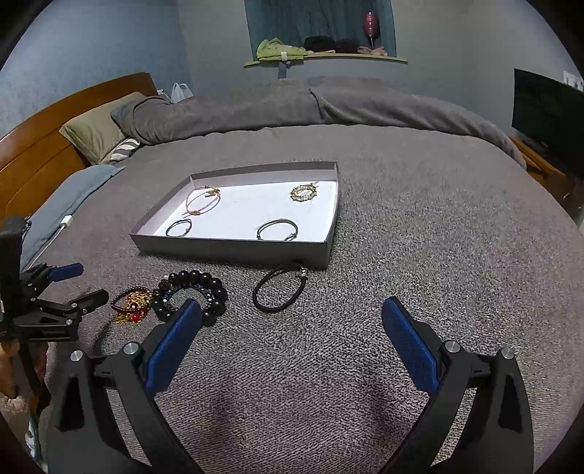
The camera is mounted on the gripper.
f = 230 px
Operator: Depth of point [397, 402] from the viewer in centimetres?
Robot: 11.6 centimetres
Operator: Please report the distance between the lens and point [205, 156]. (in centimetres)
Robot: 59.3 centimetres
Operator: need distance the grey shallow tray at pixel [234, 248] to point [205, 156]
(in centimetres)
Robot: 47.9 centimetres
Operator: whether the grey blanket at pixel [420, 226] is farther from the viewer than point [352, 131]
Write 1 for yes and 0 for no.
Robot: 0
